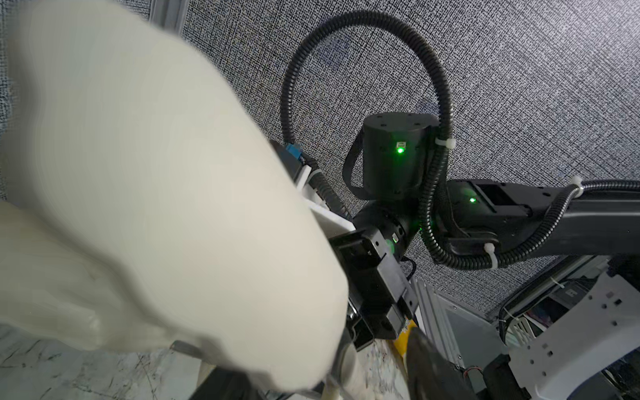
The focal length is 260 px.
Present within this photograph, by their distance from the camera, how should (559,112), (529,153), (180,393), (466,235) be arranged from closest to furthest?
(466,235) < (180,393) < (559,112) < (529,153)

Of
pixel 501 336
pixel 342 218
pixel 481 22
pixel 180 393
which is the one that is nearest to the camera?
pixel 342 218

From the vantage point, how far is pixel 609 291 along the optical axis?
308 mm

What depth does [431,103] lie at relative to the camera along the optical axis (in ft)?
1.635

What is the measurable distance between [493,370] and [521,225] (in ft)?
1.065

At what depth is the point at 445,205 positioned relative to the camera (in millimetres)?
221

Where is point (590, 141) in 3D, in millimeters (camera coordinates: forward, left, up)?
(498, -546, 112)

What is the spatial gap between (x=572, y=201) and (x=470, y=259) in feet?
0.369

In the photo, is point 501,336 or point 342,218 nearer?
point 342,218

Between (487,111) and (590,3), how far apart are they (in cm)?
20.4

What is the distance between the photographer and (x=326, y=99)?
517 mm

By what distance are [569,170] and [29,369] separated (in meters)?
0.870

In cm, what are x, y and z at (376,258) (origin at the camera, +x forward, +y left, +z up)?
(17.0, -3.7, -3.5)

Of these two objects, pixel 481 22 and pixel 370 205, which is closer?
pixel 370 205

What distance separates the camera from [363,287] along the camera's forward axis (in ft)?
0.587

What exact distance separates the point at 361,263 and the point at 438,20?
45.5 cm

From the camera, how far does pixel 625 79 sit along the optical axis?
444mm

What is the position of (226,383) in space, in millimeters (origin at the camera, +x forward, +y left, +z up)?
(72, 25, -46)

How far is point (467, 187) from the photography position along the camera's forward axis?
9.78 inches

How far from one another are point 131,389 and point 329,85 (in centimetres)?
50.0

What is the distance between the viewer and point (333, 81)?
1.641 feet

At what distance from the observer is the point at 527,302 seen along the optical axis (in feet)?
2.156

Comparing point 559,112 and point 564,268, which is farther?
point 564,268
